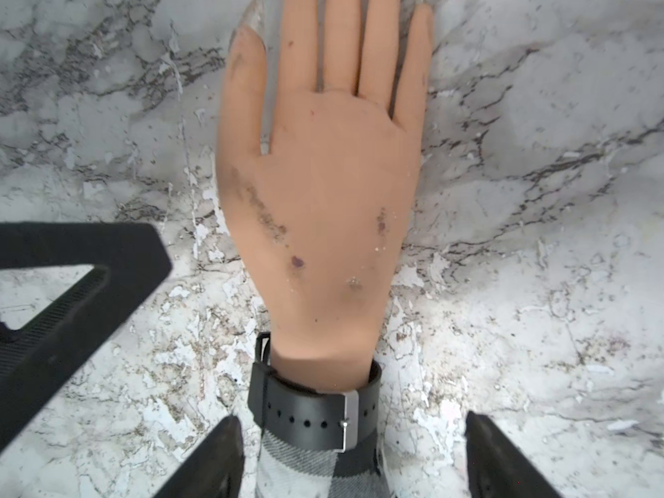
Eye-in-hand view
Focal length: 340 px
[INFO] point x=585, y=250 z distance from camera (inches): 5.7
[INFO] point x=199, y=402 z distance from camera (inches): 8.4
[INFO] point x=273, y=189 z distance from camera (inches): 5.3
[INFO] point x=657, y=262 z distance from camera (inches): 5.4
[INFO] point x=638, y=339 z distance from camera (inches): 5.6
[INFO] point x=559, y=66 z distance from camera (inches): 5.5
